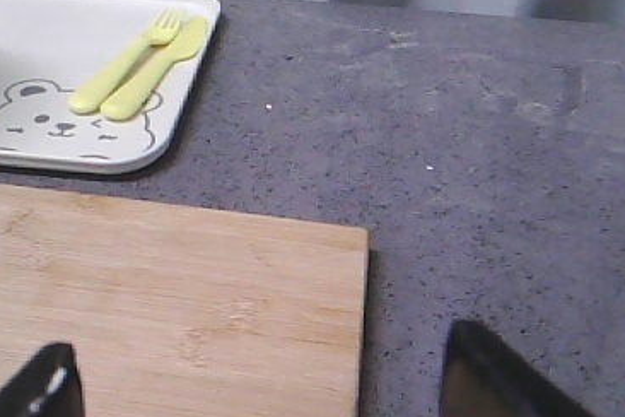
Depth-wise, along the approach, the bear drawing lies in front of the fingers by 41 centimetres.
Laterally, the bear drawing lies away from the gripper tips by 13 centimetres to the left.
